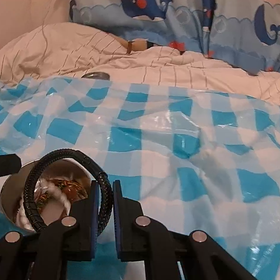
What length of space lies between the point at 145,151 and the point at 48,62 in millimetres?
640

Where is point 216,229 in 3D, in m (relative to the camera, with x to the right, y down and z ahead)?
(0.078, 0.085, 0.150)

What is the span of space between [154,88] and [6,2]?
100.8 cm

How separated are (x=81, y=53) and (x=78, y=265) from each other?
2.703ft

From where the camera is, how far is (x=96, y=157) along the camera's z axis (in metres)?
0.276

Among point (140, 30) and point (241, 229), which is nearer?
point (241, 229)

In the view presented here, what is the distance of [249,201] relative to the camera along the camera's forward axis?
168 millimetres

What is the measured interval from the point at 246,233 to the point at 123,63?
703 mm

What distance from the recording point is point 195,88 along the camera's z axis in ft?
1.827

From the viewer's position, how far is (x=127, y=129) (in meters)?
0.323

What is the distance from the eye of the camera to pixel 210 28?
2.438ft

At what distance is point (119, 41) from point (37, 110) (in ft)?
2.229

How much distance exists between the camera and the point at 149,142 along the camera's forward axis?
31.3cm

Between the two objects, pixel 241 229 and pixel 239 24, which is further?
pixel 239 24

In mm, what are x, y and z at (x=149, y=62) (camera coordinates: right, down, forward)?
(49, -313, 696)

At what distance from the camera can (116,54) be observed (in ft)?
2.649

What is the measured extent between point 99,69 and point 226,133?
530mm

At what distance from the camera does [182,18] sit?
0.750 meters

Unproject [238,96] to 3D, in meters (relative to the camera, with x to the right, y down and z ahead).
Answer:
(0.263, -0.111, 0.416)

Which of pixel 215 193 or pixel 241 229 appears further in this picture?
pixel 215 193

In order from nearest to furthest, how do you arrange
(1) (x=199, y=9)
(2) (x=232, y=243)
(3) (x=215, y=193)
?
(2) (x=232, y=243) → (3) (x=215, y=193) → (1) (x=199, y=9)

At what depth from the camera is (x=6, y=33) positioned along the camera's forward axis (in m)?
0.677

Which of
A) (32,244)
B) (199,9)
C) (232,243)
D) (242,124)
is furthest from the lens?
(199,9)
